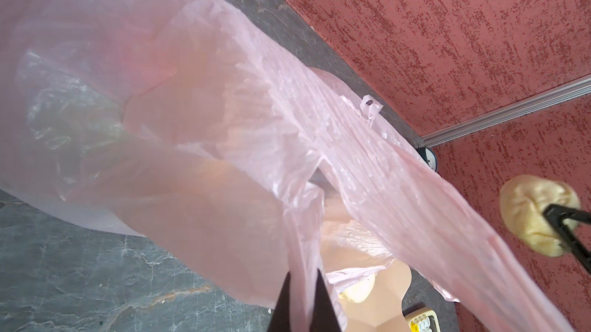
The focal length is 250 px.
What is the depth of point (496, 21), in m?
0.570
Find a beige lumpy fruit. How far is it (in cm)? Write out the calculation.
Position in the image: (528, 192)
Endpoints: (526, 244), (546, 179)
Apparent size = √((546 − 526)² + (244 − 179)²) = 68 px
Actual size ≈ 6.9 cm
Distance from the camera = focal length × actual size / apparent size = 250 × 6.9 / 68 = 25.4 cm
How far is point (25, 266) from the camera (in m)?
0.177
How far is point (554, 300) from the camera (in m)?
0.595
